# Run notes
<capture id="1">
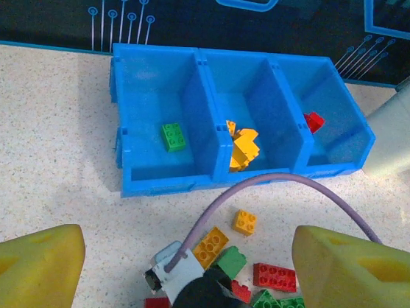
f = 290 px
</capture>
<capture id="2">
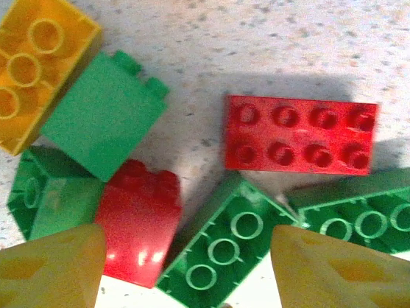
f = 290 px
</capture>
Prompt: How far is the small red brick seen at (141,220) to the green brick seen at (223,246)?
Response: Approximately 0.043 metres

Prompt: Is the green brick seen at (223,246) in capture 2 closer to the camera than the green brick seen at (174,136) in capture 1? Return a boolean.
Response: True

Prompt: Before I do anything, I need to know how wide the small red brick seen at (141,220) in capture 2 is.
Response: Approximately 0.032 metres

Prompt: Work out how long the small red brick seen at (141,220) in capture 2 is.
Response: Approximately 0.046 metres

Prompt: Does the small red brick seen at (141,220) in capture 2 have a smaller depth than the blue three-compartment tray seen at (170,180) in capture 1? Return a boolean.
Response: True

